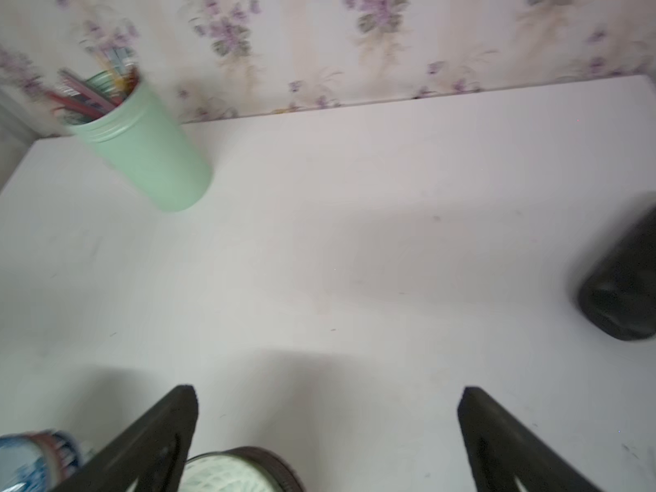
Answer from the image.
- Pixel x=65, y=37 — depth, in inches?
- Approx. 17.7 inches.
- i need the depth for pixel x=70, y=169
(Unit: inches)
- Approx. 20.6 inches.
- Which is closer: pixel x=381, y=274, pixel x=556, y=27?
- Pixel x=381, y=274.
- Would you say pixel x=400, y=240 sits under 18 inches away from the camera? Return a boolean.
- True
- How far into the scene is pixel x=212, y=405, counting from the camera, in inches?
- Approx. 11.6 inches.
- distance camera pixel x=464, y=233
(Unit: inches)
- Approx. 13.2 inches.
